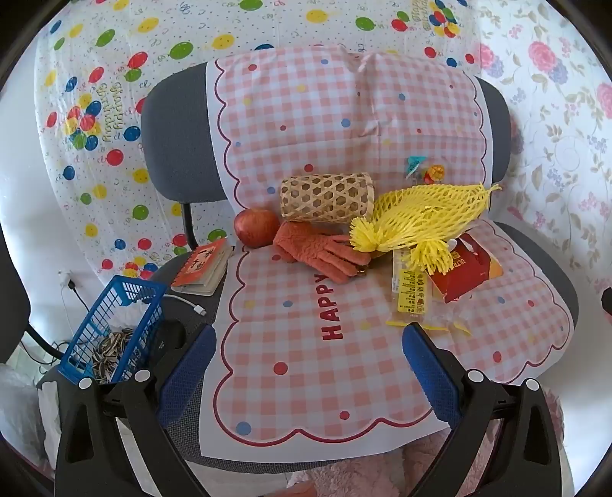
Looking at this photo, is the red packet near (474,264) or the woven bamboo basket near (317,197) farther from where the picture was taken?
The woven bamboo basket
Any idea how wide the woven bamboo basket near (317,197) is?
About 0.07 m
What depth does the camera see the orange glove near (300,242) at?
About 0.35 m
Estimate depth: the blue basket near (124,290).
About 0.26 m
